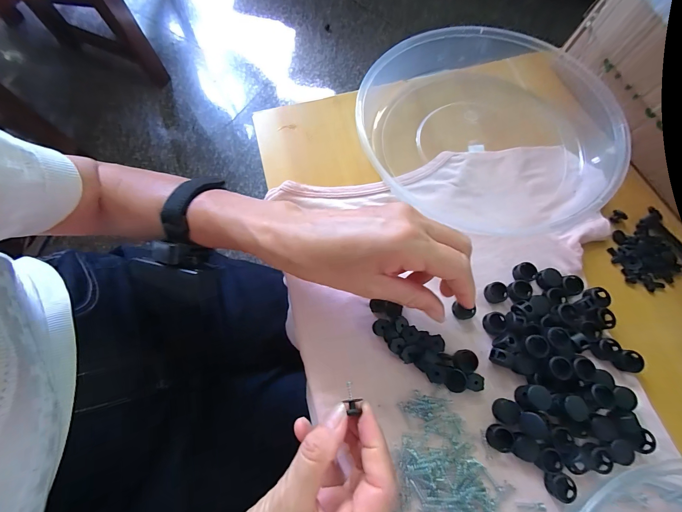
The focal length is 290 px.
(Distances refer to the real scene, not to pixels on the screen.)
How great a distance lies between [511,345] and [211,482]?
0.296 meters

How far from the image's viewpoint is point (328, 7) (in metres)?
1.075

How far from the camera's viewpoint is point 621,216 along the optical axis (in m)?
0.273

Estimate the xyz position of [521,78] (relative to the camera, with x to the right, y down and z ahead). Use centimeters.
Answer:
(20.5, -20.1, 33.5)

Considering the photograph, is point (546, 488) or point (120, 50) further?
point (120, 50)

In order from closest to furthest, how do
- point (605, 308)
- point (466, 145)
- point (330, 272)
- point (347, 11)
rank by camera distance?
1. point (330, 272)
2. point (605, 308)
3. point (466, 145)
4. point (347, 11)

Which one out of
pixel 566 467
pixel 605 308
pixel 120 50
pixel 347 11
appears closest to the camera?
pixel 566 467

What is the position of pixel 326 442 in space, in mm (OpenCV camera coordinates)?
(-9, 113, 178)

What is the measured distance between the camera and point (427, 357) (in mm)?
229

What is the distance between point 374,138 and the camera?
305 mm

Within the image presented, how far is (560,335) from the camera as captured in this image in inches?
9.02

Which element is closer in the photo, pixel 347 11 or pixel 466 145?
pixel 466 145

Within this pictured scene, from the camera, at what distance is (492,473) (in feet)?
0.697

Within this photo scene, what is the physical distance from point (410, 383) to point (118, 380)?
279 millimetres

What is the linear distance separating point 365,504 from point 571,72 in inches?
16.90

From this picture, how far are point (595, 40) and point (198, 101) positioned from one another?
3.378 feet

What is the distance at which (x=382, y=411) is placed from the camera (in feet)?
0.738

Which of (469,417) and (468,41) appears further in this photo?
(468,41)

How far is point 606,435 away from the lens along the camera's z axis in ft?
0.702

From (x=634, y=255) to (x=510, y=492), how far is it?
8.76 inches

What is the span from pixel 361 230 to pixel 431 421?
0.512 feet

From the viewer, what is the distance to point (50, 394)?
213mm

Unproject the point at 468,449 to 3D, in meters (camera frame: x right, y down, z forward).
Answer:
(0.094, 0.142, 0.216)
